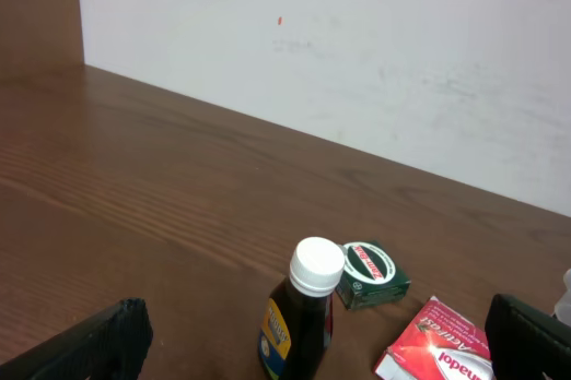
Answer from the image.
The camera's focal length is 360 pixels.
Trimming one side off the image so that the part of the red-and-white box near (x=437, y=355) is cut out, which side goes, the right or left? Right
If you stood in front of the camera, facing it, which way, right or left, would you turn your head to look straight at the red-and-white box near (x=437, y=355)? Left
